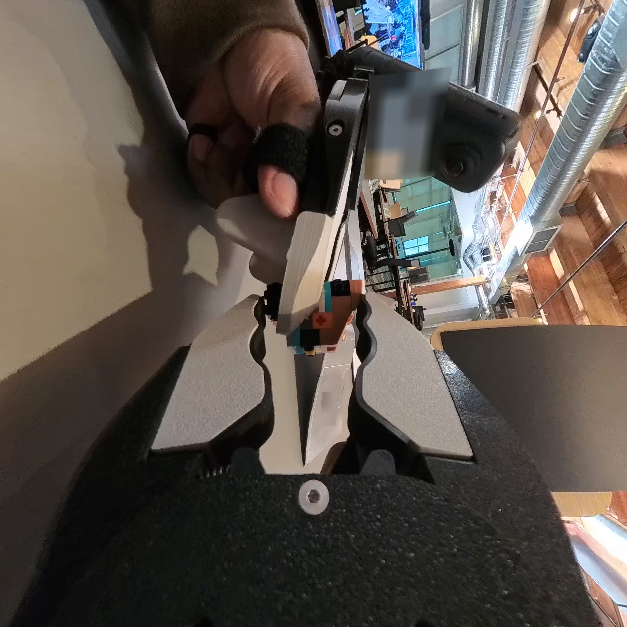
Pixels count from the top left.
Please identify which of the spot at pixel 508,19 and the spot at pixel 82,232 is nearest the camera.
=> The spot at pixel 82,232.
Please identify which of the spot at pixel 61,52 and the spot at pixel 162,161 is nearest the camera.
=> The spot at pixel 61,52.
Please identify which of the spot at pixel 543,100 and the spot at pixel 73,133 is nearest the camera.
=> The spot at pixel 73,133.
